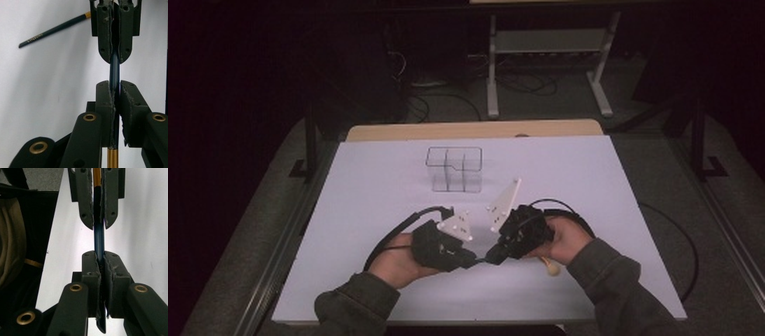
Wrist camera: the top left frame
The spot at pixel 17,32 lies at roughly 24 centimetres from the camera.
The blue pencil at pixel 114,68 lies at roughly 9 centimetres from the camera.
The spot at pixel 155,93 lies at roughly 20 centimetres from the camera.
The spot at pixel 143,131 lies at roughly 7 centimetres from the camera.
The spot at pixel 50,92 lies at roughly 21 centimetres from the camera.
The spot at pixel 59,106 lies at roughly 20 centimetres from the camera.
